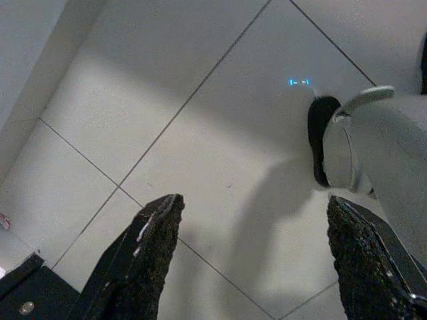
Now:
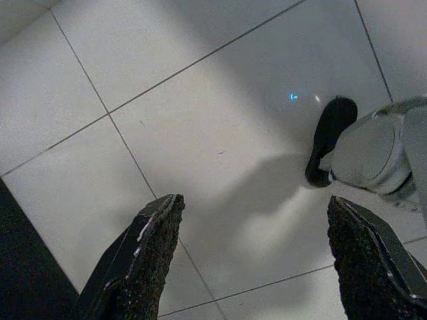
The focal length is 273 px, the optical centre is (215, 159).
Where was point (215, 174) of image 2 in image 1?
[230, 207]
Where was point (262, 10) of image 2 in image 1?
[215, 49]
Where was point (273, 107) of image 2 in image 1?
[259, 128]
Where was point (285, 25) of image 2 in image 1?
[241, 53]
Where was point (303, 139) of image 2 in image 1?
[299, 147]
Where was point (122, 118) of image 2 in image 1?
[131, 186]
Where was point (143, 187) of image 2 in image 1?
hidden
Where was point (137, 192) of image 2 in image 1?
hidden
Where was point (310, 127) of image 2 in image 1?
[300, 134]
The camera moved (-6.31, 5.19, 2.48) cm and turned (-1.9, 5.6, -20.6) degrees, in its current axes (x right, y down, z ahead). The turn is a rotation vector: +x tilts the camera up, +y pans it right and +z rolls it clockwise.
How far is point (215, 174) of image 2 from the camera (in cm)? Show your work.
Match in image 1: (230, 207)
Lens distortion: small
Without the rotation = (230, 207) rotated by (1.9, -5.6, 20.6) degrees = (188, 195)
Disparity in x = 188 - 215 = -27 px
Pixels from centre = 188 - 215 = -27 px
Depth = (focal length · move right - pixels from centre · move ahead) / disparity = (273 · (-6.31) - (-27) · 2.48) / (-27) = (-1722.63 - (-66.96)) / (-27) = -1655.67 / (-27) = 61.3 cm
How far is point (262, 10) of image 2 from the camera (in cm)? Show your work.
Match in image 1: (215, 49)
Lens distortion: small
Without the rotation = (215, 49) rotated by (1.9, -5.6, 20.6) degrees = (230, 41)
Disparity in x = 230 - 262 = -32 px
Pixels from centre = 230 - 215 = 15 px
Depth = (focal length · move right - pixels from centre · move ahead) / disparity = (273 · (-6.31) - 15 · 2.48) / (-32) = (-1722.63 - 37.2) / (-32) = -1759.83 / (-32) = 55.0 cm
